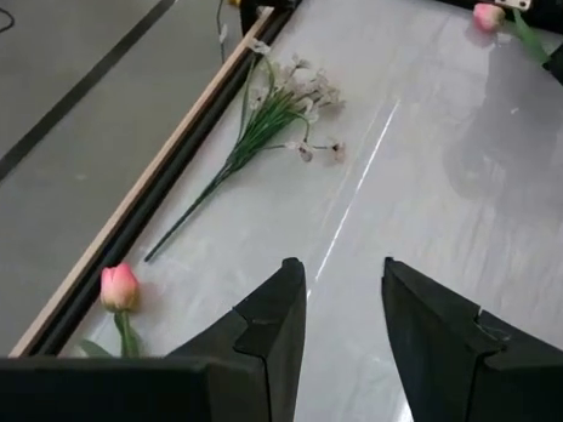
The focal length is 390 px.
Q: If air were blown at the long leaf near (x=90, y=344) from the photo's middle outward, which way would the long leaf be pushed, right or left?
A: Left.
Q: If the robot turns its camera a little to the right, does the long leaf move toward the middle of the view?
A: No.
